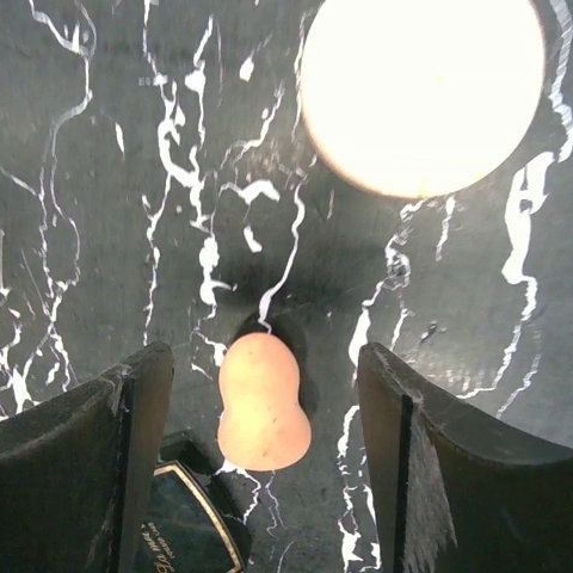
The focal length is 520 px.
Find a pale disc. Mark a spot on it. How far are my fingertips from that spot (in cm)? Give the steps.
Where the fingertips would meet: pixel (261, 353), depth ≈ 14.9 cm
Pale disc: pixel (423, 74), depth ≈ 18.8 cm
Ahead = object depth − fingertip depth = 18.8 − 14.9 = 3.9 cm
Right of the fingertips ≈ 5.7 cm
Down from the fingertips ≈ -9.7 cm
Straight-line distance = √(ahead² + right² + down²) = √(3.9² + 5.7² + (-9.7)²) = 11.9 cm
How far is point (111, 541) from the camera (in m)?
0.100
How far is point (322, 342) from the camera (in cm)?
22.5
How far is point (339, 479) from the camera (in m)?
0.238
